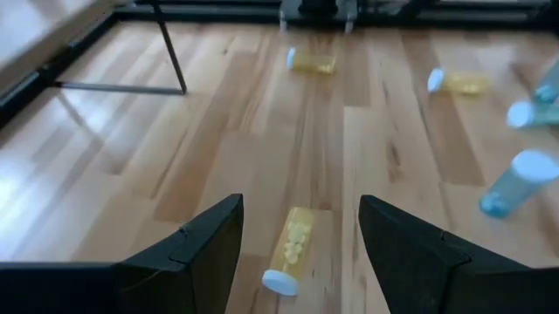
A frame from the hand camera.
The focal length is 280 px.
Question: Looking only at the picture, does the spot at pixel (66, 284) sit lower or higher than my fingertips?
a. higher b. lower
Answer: b.

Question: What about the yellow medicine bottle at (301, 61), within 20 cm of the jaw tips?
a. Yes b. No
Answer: b.

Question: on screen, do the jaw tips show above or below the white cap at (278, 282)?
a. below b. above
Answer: b.

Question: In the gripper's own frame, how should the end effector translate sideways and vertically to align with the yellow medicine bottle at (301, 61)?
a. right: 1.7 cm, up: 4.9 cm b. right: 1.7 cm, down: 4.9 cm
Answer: a.

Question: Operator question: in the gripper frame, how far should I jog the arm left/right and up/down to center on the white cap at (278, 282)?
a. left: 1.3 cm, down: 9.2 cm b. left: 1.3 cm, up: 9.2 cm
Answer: a.

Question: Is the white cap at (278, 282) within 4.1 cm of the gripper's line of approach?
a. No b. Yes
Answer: a.

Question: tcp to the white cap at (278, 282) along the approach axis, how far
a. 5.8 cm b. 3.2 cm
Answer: a.

